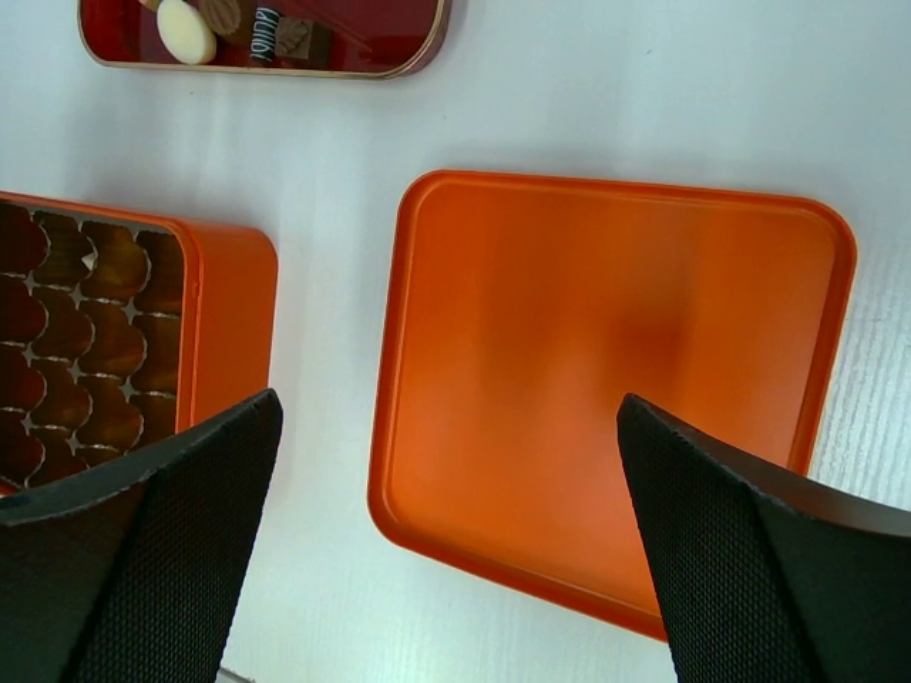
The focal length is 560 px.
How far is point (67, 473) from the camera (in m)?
0.331
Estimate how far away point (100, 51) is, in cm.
32.3
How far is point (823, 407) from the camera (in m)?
0.210
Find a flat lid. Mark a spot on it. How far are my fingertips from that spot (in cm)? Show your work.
Where the fingertips would meet: at (447, 408), depth ~ 14.9 cm
Flat lid: at (612, 384), depth ~ 24.0 cm
Ahead = object depth - fingertip depth = 24.0 - 14.9 = 9.1 cm
Right of the fingertips ~ 7.0 cm
Down from the fingertips ~ 0.1 cm
Straight-line distance = sqrt(ahead**2 + right**2 + down**2) = sqrt(9.1**2 + 7.0**2 + 0.1**2) = 11.5 cm
